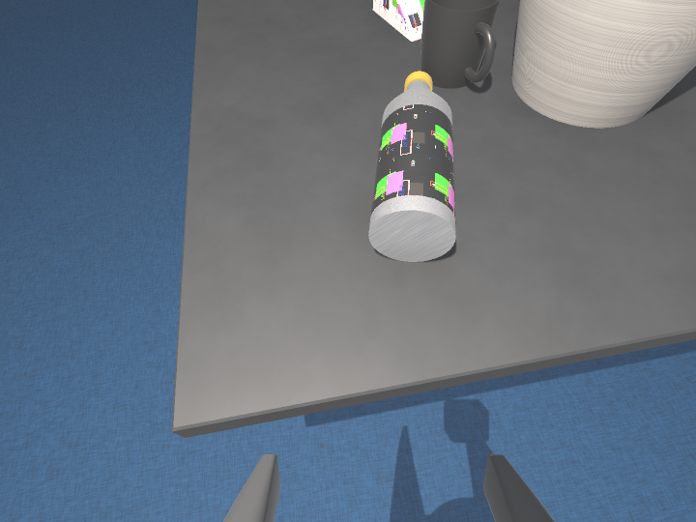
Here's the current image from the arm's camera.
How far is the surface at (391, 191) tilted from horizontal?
33 degrees

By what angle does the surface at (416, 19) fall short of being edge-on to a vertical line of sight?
49 degrees

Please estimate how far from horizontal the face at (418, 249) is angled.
90 degrees

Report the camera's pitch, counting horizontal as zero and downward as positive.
57 degrees

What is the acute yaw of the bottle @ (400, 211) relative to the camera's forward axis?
10 degrees

